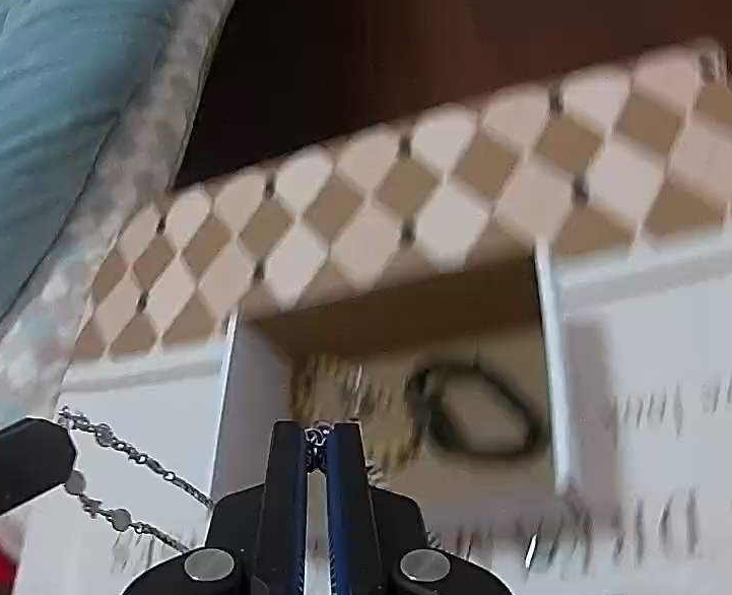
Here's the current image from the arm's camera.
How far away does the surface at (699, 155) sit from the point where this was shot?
Roughly 35.6 cm.
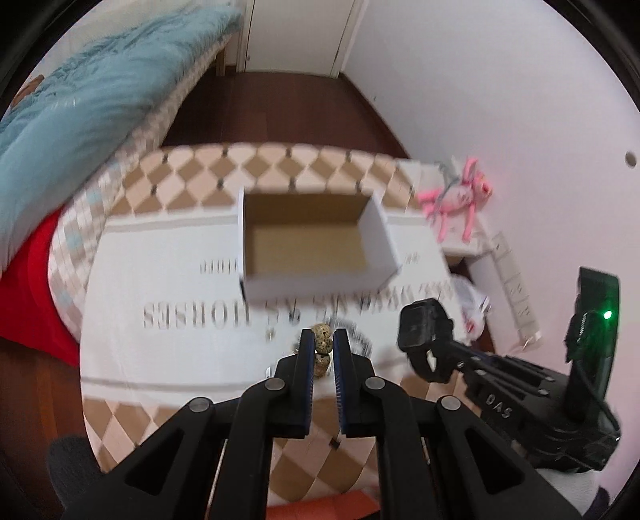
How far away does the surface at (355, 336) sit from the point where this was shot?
Roughly 30.1 cm.
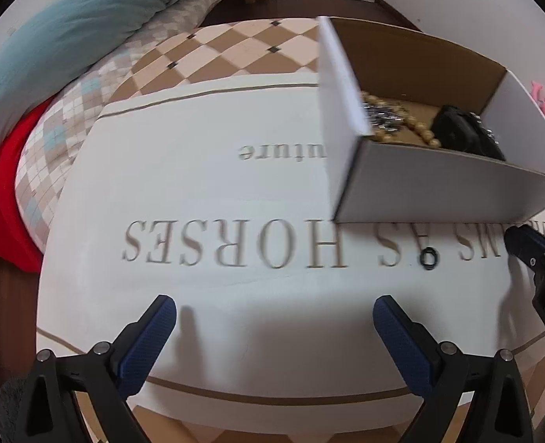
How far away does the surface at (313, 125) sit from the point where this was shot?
Roughly 16.4 cm.
